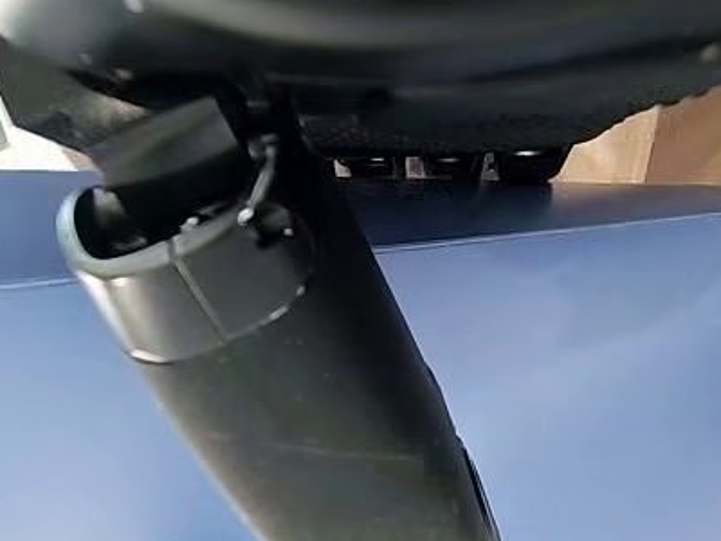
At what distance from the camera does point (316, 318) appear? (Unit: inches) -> 2.6 inches.
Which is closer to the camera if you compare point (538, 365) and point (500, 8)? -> Point (500, 8).
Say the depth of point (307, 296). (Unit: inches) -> 2.5 inches.
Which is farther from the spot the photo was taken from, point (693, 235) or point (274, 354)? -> Point (693, 235).
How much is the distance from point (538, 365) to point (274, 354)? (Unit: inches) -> 3.4 inches.
